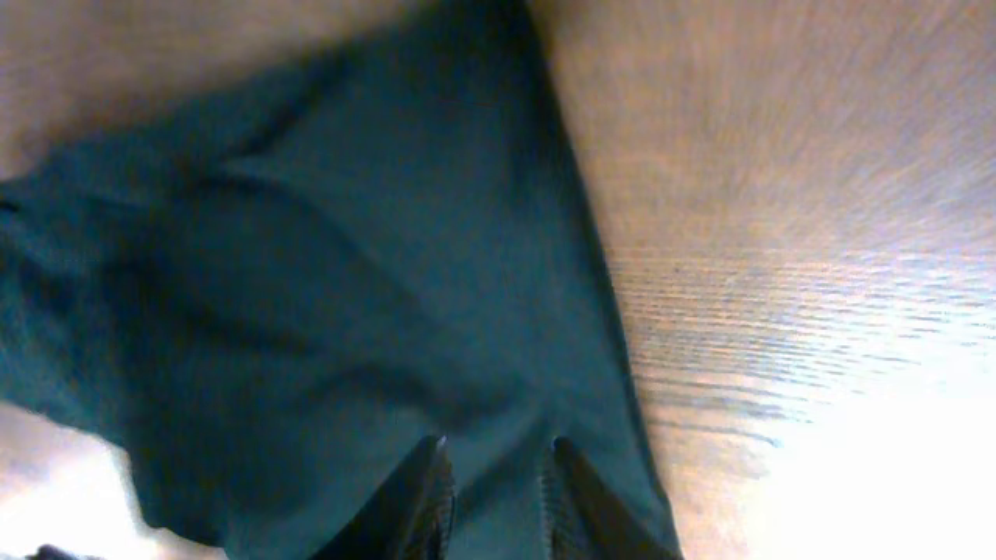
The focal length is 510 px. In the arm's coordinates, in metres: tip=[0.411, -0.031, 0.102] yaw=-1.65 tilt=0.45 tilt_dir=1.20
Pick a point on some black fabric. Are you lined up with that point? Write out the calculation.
Black fabric: pixel (305, 288)
Where the gripper would land: (617, 294)
Offset right in the picture ≈ -0.158 m
Offset up in the picture ≈ -0.021 m
Picture right, in the arm's axes = (cos(yaw), sin(yaw)) = (cos(-1.65), sin(-1.65)) = (-0.079, -0.997)
Picture up, in the arm's axes = (-sin(yaw), cos(yaw)) = (0.997, -0.079)
Move = offset right × picture right + offset up × picture up = -0.158 × (-0.079, -0.997) + (-0.021) × (0.997, -0.079) = (-0.008, 0.159) m
Target = tip + move = (0.411, -0.031) + (-0.008, 0.159) = (0.403, 0.128) m
Length of the move = √((-0.008)² + 0.159²) = 0.159 m
Lined up (within 0.02 m)? 0.159 ≥ 0.02, so no
